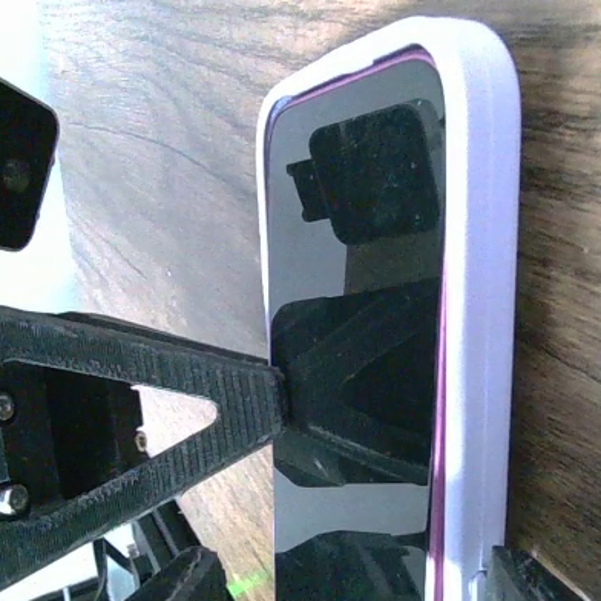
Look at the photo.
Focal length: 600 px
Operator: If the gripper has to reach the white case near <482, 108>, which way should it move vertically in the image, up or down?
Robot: Up
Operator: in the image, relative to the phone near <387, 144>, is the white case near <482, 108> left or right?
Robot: Right
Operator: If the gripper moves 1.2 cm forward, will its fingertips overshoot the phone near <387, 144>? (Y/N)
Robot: N
